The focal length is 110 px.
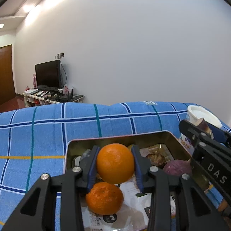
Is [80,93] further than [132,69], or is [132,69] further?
[80,93]

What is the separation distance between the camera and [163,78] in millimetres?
987

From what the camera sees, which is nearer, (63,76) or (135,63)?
(135,63)

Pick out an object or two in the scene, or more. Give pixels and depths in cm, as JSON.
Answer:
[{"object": "purple round root", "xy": [177, 168], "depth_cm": 12.4}, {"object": "gold tin tray", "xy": [118, 139], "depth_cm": 18.6}]

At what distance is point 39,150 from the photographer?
0.177m

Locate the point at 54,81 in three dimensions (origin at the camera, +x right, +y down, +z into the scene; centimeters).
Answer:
(-94.9, -54.9, 143.7)

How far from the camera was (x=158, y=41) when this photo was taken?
2.761ft

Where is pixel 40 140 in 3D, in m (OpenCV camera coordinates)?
(-0.161, 0.050, 0.189)

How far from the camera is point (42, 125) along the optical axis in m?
0.201

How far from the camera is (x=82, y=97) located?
1473mm

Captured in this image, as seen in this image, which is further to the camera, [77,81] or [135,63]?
[77,81]

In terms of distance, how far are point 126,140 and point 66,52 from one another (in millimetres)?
1670

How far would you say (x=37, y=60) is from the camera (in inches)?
63.67

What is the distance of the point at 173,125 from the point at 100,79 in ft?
3.857

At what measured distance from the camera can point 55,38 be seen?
4.133 ft

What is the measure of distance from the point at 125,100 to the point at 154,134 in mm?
1088

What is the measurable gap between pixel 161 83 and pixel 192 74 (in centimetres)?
35.1

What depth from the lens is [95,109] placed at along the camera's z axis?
0.246 meters
